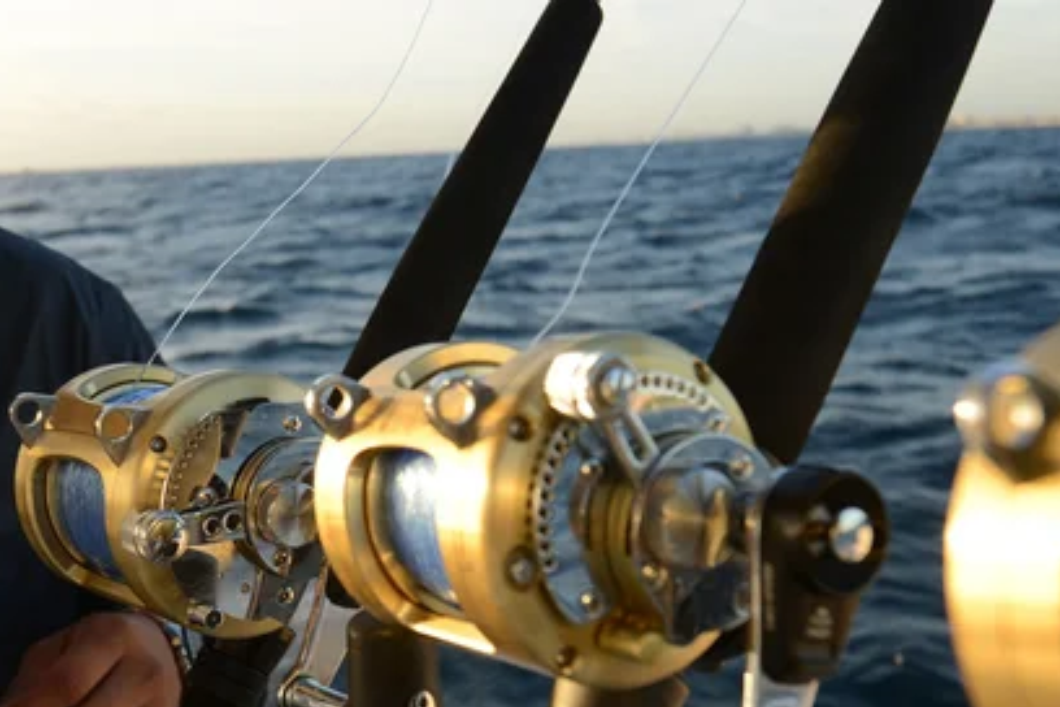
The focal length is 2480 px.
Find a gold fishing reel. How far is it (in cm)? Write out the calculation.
Pixel: (541, 500)
Edge pixels: (323, 463), (739, 536)
Apparent span = √((739 − 323)² + (536 − 463)²) = 422 px
True span ≈ 13.9 cm
Depth = focal length × true span / apparent span = 2480 × 13.9 / 422 = 81.7 cm
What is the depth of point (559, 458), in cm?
81.1
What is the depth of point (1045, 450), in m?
0.652
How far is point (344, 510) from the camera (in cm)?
89.8
